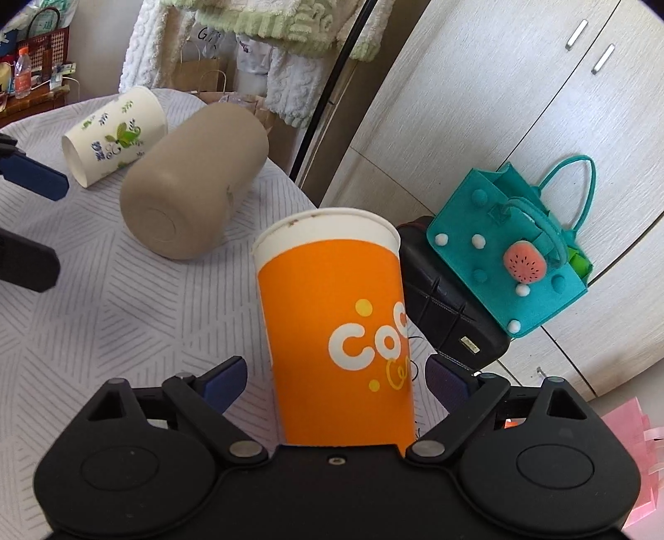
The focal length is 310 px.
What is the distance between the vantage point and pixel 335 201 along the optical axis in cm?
90.6

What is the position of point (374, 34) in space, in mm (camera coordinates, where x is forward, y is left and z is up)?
(538, -93, 601)

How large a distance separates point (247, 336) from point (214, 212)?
7.6cm

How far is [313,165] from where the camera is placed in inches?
40.91

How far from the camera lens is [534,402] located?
0.071 m

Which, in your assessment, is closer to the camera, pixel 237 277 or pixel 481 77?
pixel 237 277

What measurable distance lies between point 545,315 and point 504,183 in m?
0.263

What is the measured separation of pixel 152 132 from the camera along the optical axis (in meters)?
0.196

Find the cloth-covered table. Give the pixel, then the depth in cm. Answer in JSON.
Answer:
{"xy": [123, 316], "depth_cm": 15.3}

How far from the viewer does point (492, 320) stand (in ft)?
1.855

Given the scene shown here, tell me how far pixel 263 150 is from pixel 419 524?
230 mm

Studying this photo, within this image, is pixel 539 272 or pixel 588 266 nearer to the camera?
pixel 539 272

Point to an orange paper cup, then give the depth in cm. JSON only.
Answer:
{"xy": [336, 327], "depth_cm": 13.0}

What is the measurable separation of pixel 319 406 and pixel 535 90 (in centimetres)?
69.7

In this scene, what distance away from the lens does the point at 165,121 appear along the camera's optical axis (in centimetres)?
20.0

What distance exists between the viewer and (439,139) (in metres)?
0.629

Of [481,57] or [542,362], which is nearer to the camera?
[481,57]

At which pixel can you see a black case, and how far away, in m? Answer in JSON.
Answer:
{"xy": [448, 298], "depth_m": 0.579}

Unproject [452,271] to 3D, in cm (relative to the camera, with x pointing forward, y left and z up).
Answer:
(59.1, -23.7, 3.6)

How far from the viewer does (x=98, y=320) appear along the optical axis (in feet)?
0.470

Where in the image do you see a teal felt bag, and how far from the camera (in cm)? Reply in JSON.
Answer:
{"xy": [499, 261], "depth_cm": 49.4}
